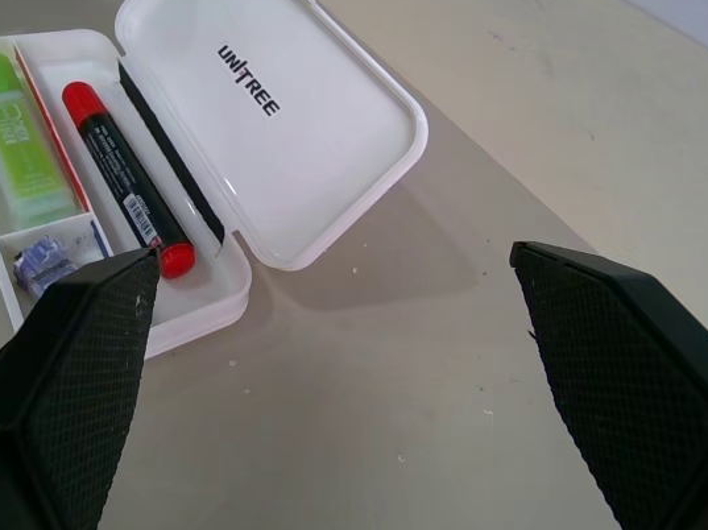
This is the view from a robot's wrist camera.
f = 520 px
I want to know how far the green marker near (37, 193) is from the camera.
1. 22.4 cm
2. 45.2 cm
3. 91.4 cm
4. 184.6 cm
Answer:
1
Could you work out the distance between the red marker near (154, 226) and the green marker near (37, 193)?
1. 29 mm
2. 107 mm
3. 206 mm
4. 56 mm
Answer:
4
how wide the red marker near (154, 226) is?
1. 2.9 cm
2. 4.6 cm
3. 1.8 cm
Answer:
3
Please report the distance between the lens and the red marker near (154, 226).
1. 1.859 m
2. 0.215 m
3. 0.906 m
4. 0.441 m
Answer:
2
